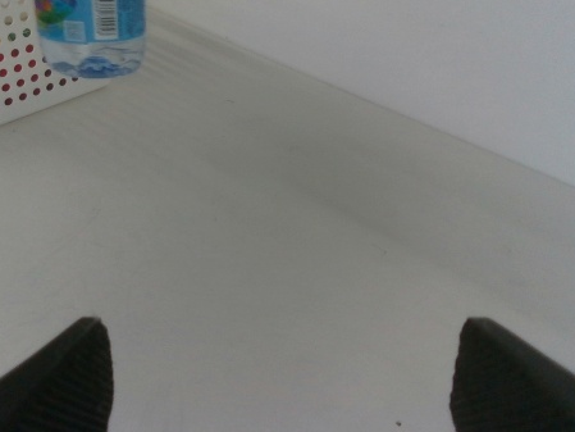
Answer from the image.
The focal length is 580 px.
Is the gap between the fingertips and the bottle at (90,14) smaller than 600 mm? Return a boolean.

true

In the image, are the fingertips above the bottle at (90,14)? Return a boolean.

false

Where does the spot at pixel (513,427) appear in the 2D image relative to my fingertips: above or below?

below

